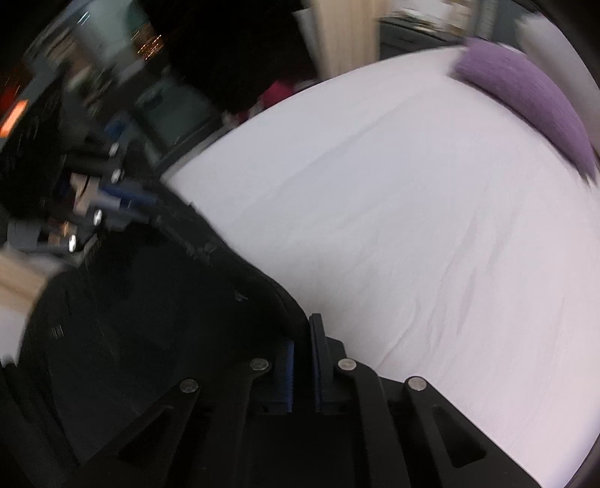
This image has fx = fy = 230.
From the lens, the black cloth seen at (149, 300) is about 18.8 centimeters away.
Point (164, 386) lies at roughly 16.4 centimeters from the camera.
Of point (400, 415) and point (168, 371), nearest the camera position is point (400, 415).
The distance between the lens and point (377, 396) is 6.1 centimeters.
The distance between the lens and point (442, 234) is 17.7 centimeters.
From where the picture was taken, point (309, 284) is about 18.9 centimeters away.
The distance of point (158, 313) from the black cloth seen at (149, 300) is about 1.6 centimeters.
